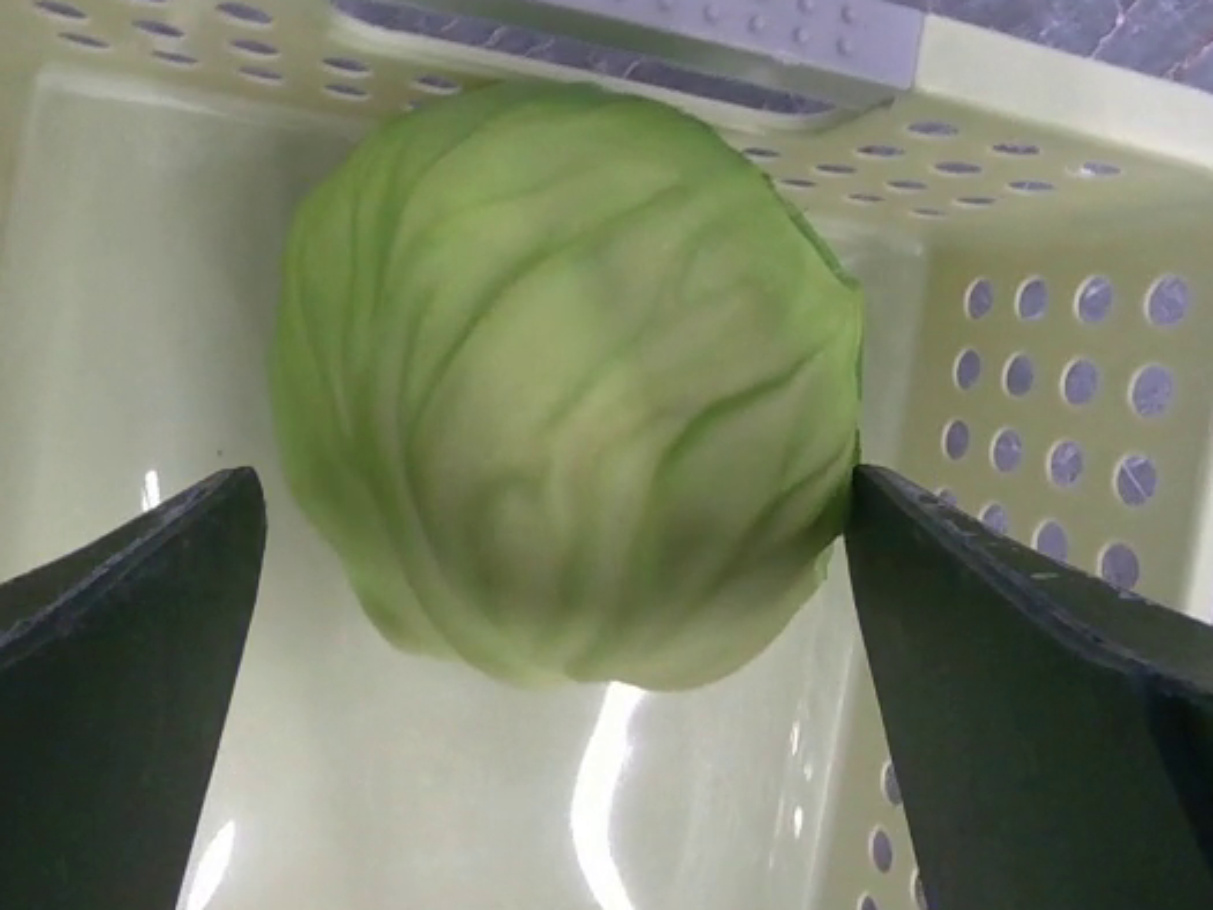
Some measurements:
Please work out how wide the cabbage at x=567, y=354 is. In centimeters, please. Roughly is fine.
approx. 8 centimeters
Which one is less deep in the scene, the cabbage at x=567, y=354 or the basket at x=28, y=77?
the cabbage
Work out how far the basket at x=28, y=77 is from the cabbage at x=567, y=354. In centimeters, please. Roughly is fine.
approx. 13 centimeters
